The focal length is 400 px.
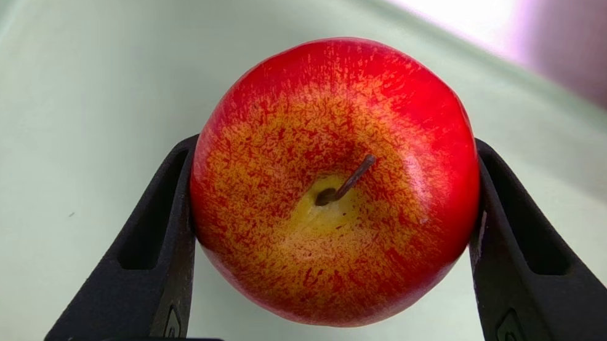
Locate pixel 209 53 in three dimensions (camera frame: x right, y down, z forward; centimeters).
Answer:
(-5.3, -6.6, 22.2)

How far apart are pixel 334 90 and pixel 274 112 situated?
1.4 centimetres

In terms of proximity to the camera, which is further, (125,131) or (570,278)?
(125,131)

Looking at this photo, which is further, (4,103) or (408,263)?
(4,103)

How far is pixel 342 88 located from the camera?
86 millimetres

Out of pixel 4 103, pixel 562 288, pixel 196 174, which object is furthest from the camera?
pixel 4 103

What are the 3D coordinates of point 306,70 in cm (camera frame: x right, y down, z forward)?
(0.1, -2.2, 8.8)

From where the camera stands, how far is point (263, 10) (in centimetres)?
22.5

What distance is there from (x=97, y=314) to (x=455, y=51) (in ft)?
0.727

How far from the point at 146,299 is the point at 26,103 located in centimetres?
20.1

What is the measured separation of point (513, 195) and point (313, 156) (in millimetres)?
50

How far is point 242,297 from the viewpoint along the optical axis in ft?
0.705

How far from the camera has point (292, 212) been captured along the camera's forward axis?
0.292 feet

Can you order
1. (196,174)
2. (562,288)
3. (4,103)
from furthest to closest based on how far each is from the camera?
(4,103)
(196,174)
(562,288)

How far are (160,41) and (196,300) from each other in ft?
0.474

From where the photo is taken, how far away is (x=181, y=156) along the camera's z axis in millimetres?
107

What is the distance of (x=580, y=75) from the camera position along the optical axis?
0.234 meters

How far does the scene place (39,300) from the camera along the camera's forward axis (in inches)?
8.18

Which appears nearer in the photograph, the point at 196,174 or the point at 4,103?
the point at 196,174

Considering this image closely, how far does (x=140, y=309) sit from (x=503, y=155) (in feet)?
0.709

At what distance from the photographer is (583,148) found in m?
0.230

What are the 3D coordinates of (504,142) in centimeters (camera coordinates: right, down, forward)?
(11.3, -1.6, 22.8)

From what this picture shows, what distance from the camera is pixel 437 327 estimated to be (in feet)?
0.722
